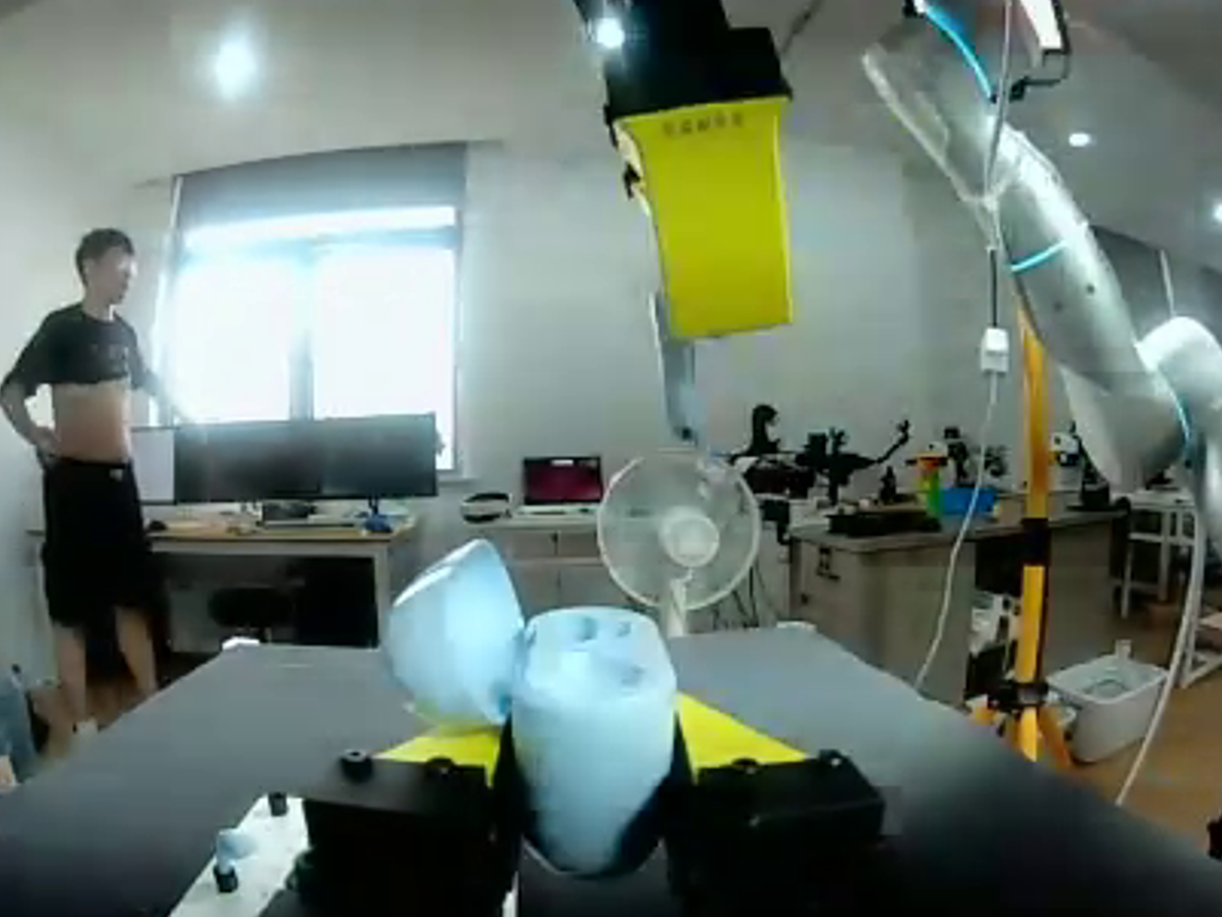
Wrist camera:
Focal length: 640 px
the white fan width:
32 centimeters.
